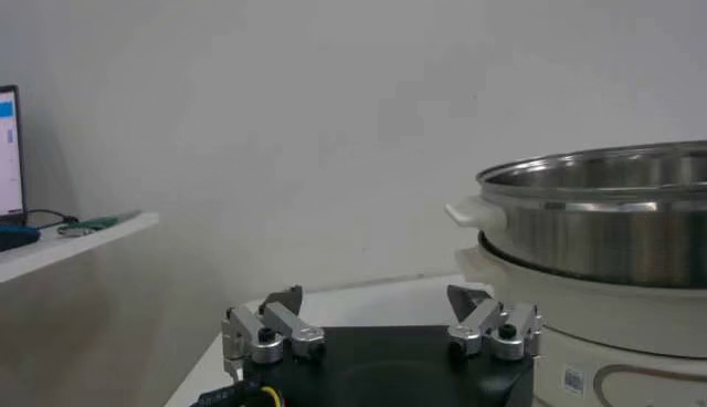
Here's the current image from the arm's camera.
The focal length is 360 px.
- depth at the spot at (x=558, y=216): 28.8 cm
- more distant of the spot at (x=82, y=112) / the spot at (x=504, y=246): the spot at (x=82, y=112)
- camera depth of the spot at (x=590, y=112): 64.2 cm
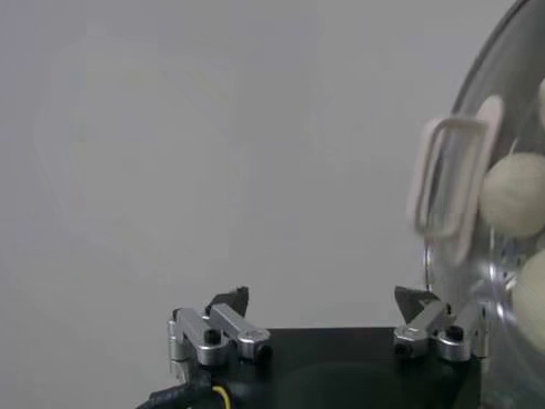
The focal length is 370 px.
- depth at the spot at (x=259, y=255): 58.3 cm
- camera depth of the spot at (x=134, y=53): 57.0 cm
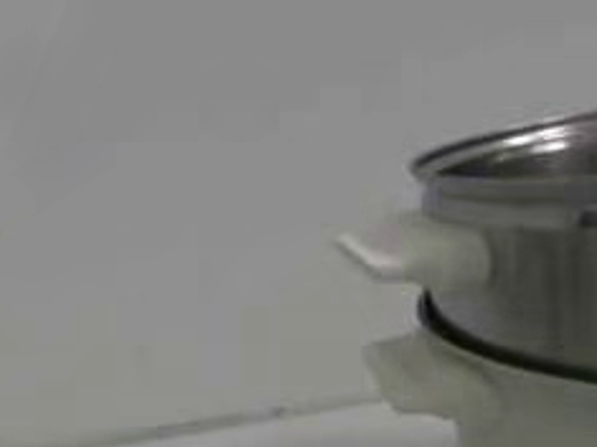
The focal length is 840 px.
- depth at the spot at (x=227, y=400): 69.4 cm
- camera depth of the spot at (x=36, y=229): 65.0 cm
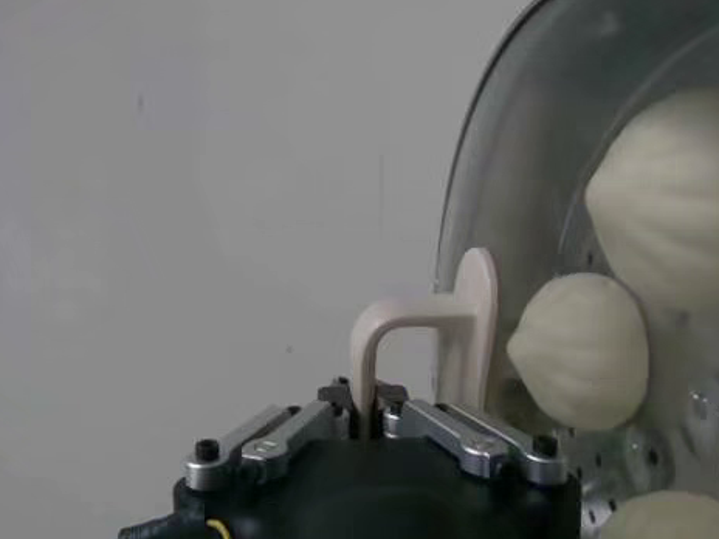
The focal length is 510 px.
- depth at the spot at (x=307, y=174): 46.9 cm
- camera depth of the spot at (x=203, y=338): 48.0 cm
